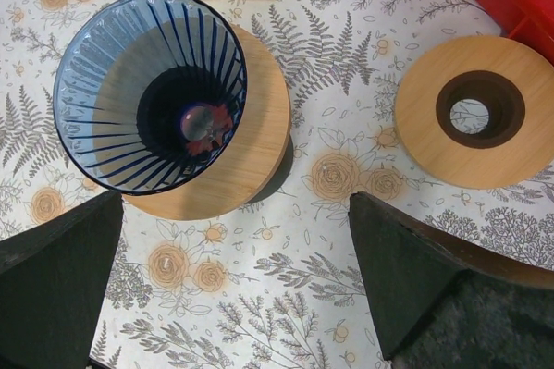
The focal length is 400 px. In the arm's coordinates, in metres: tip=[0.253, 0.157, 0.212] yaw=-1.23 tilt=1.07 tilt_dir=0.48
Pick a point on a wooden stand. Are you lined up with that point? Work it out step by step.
Wooden stand: pixel (228, 184)
Where the gripper would land if it went straight down: (298, 213)
Error right in the picture ≈ -0.020 m
Error up in the picture ≈ 0.012 m
Picture right, in the arm's axes = (cos(yaw), sin(yaw)) = (cos(-1.23), sin(-1.23)) = (0.334, -0.942)
Picture up, in the arm's axes = (-sin(yaw), cos(yaw)) = (0.942, 0.334)
Move = error right × picture right + error up × picture up = -0.020 × (0.334, -0.942) + 0.012 × (0.942, 0.334) = (0.005, 0.023) m
New position = tip + move = (0.253, 0.157) + (0.005, 0.023) = (0.258, 0.180) m
Distance to move = √(0.005² + 0.023²) = 0.024 m
Lined up (within 0.02 m)? 0.024 ≥ 0.02, so no
